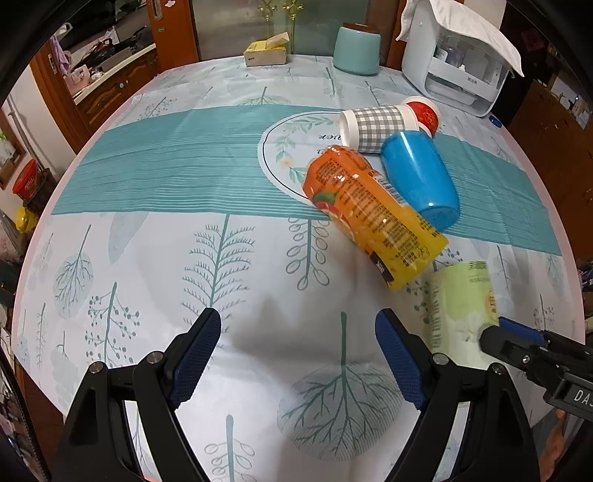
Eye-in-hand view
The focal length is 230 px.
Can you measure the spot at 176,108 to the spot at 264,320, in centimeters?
41.0 cm
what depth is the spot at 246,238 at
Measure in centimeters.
20.6 cm
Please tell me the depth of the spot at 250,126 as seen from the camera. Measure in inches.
11.3 in
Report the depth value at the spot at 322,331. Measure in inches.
6.7 in
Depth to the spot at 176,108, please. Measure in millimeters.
326 mm
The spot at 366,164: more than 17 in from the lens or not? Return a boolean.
False
